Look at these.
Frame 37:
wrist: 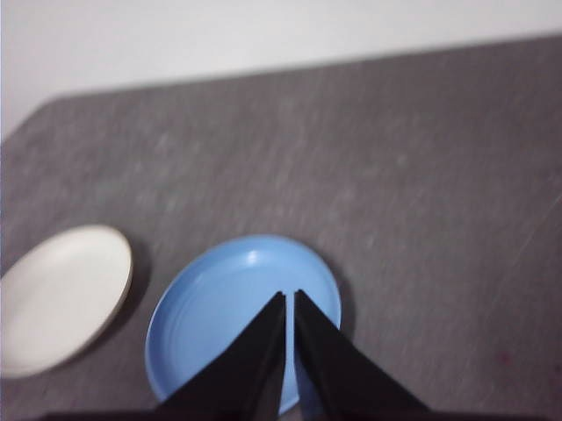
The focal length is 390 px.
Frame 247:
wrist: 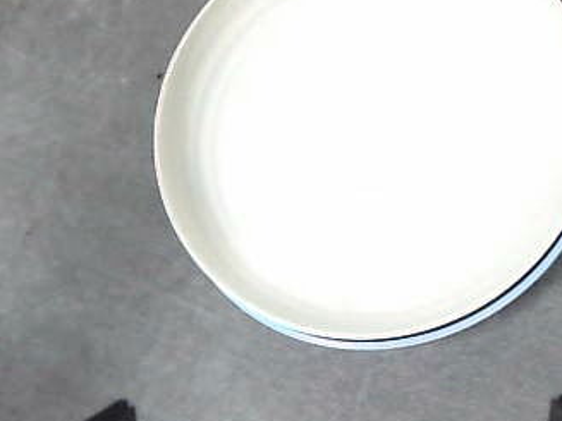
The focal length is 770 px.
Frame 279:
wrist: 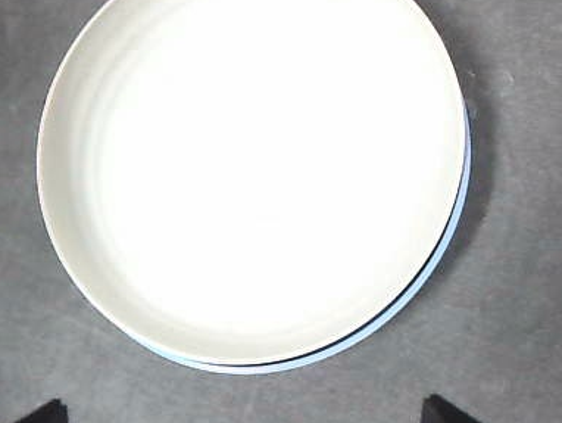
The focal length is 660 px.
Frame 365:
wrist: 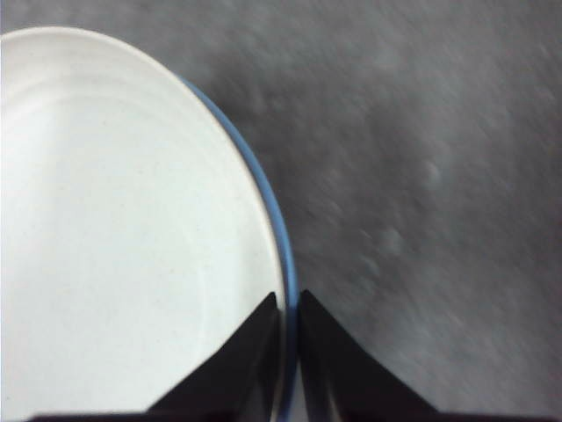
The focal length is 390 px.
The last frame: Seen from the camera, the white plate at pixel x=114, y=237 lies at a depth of 6.3 in.
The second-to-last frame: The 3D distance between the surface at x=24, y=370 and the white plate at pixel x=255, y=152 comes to 6.6 in.
